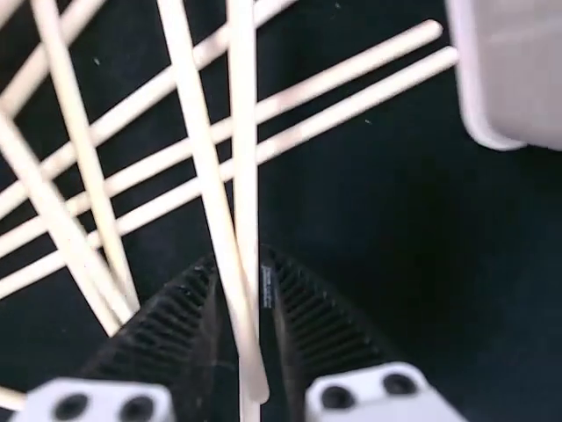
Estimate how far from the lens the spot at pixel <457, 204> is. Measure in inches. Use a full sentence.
In this image, the depth of the spot at pixel <457, 204> is roughly 6.1 in.

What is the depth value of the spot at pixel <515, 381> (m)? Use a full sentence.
Looking through the camera, the spot at pixel <515, 381> is about 0.187 m away.

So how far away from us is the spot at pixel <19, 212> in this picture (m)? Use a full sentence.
The spot at pixel <19, 212> appears at a camera distance of 0.130 m.

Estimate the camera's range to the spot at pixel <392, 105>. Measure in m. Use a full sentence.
From where the picture was taken, the spot at pixel <392, 105> is about 0.138 m away.

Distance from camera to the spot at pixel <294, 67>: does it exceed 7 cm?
yes

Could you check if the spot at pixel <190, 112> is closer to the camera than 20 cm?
yes

